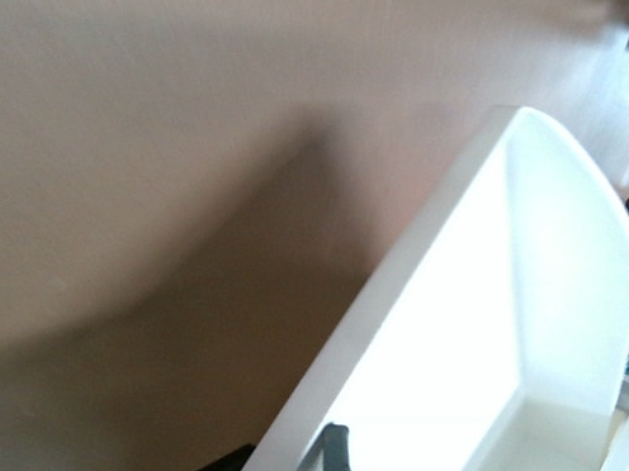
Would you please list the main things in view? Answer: A white container, a brown surface, a shadow and small dark parts at the edges
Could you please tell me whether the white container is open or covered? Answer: The white container is open, with its inside visible.
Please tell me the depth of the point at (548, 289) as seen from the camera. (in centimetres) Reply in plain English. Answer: The point at (548, 289) lies at roughly 27.0 cm from the camera.
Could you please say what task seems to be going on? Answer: The camera is close to a white container, perhaps to handle it or reach into it, but the exact task isn't clear.
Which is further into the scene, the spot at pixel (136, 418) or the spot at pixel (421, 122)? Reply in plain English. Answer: Between the spot at pixel (136, 418) and the spot at pixel (421, 122), the object deeper in the scene is the spot at pixel (421, 122).
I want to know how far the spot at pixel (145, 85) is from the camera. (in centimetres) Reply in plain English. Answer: The camera sees the spot at pixel (145, 85) at a depth of 16.4 cm.
